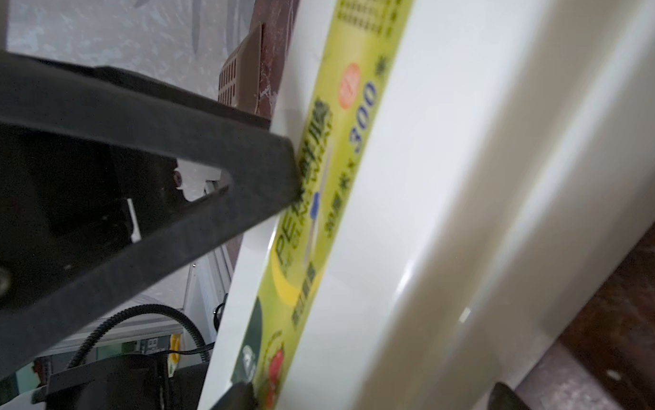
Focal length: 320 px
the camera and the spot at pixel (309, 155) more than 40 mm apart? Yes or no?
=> Yes
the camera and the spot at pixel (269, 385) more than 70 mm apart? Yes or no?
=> Yes
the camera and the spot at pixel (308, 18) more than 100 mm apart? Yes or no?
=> No
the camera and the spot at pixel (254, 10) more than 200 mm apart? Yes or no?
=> Yes
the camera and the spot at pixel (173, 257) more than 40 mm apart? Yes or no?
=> Yes
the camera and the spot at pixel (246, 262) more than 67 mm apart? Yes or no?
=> Yes
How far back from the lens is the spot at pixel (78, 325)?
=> Approximately 76 mm
